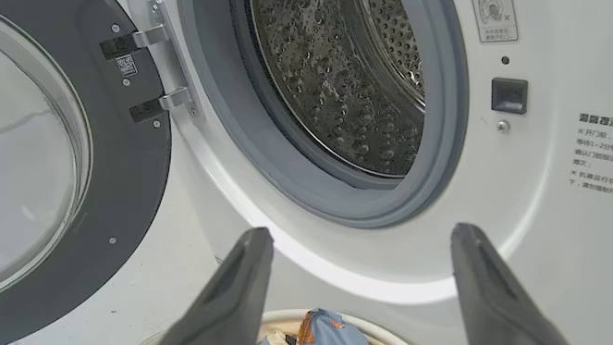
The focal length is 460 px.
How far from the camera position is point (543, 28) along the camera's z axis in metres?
0.25

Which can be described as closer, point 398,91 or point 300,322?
point 300,322

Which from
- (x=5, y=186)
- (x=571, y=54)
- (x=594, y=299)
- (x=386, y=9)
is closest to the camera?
(x=571, y=54)

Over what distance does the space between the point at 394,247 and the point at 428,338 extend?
0.10m

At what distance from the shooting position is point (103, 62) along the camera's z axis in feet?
1.68

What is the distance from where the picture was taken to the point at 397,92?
78.6 centimetres

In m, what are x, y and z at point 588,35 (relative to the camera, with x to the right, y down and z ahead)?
(0.143, -0.070, 0.216)

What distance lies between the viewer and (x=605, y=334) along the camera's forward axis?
0.973ft

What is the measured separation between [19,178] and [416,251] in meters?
0.42

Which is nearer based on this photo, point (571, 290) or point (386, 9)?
point (571, 290)

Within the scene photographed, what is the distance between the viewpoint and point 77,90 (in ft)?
1.65

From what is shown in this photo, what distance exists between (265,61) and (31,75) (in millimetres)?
248

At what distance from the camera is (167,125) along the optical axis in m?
0.59

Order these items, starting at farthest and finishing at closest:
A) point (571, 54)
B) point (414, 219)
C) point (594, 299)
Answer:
1. point (414, 219)
2. point (594, 299)
3. point (571, 54)

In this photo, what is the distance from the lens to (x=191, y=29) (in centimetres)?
51.0

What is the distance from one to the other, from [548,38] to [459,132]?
0.10m

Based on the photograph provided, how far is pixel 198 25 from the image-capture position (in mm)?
506

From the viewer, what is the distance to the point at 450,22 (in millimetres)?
289

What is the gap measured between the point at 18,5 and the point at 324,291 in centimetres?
43.4

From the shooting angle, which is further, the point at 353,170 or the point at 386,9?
the point at 386,9

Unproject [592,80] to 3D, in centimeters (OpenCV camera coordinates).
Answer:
(15.1, -4.9, 22.5)

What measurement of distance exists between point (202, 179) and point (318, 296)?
0.23 meters

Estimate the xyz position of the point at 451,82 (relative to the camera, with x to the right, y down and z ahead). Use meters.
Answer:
(0.100, -0.062, 0.307)
